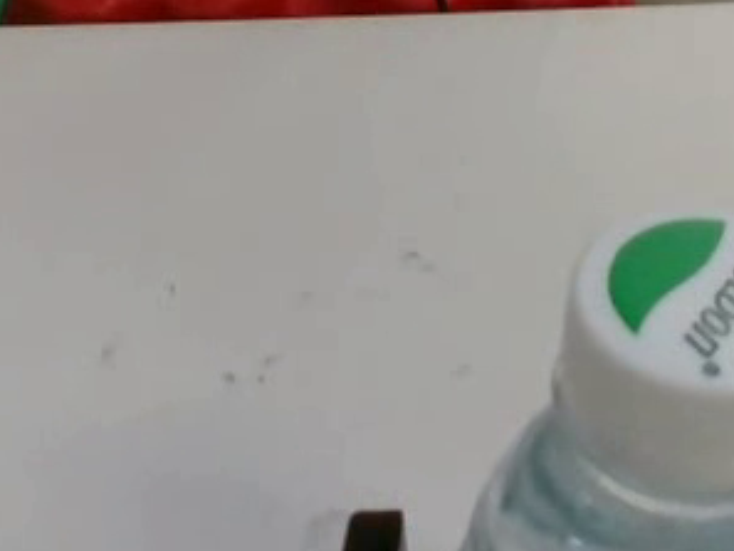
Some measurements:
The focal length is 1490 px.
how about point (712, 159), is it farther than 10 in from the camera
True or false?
true
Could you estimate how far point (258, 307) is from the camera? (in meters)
0.445 m
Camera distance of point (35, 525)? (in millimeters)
391 mm
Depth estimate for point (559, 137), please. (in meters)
0.496 m
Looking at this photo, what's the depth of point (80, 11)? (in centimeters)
66.7 cm
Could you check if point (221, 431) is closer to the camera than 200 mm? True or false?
false
